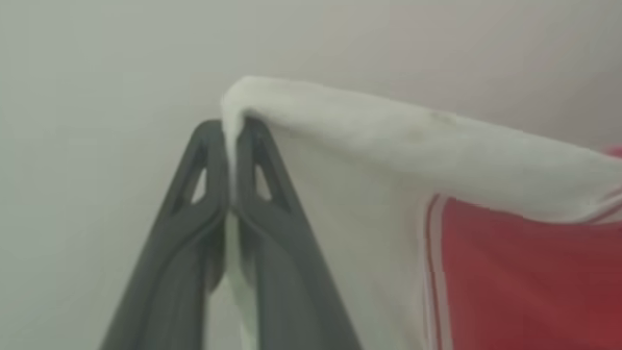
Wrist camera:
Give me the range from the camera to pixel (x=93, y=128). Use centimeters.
32.2 centimeters.
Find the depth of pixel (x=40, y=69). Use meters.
0.284 meters.
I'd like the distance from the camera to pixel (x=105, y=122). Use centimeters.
32.3 centimeters.
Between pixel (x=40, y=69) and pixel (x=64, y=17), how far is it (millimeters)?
35 millimeters.
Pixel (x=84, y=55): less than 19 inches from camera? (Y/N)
Y.
